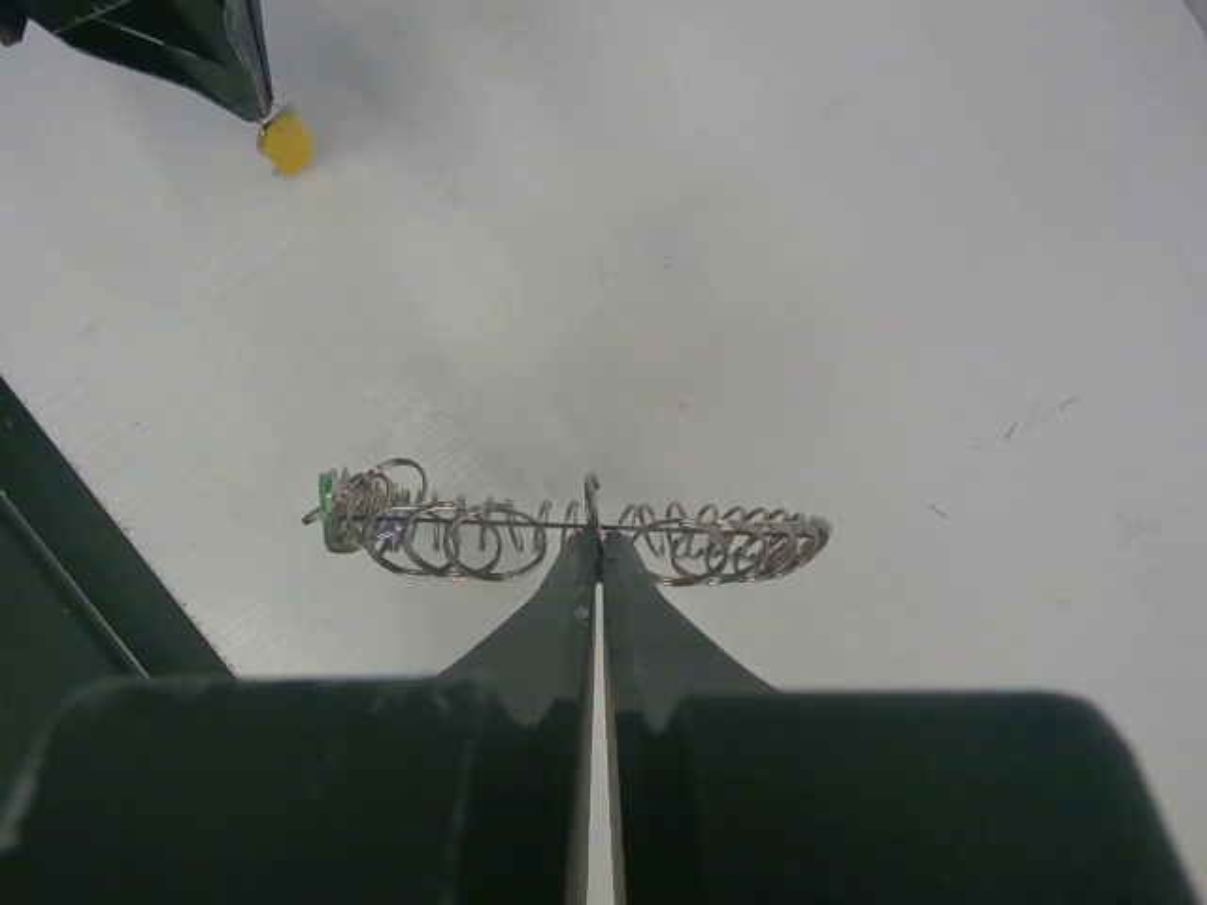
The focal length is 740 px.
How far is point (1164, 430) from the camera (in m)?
0.452
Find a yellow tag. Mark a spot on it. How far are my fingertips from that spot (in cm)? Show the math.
Where the fingertips would meet: at (599, 549), depth ≈ 14.9 cm
Yellow tag: at (287, 142), depth ≈ 34.6 cm
Forward = object depth − fingertip depth = 34.6 − 14.9 = 19.7 cm
Right of the fingertips ≈ -15.0 cm
Down from the fingertips ≈ -17.0 cm
Distance = √(forward² + right² + down²) = √(19.7² + (-15.0)² + (-17.0)²) = 30.0 cm
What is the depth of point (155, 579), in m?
0.349
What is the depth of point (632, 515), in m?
0.389
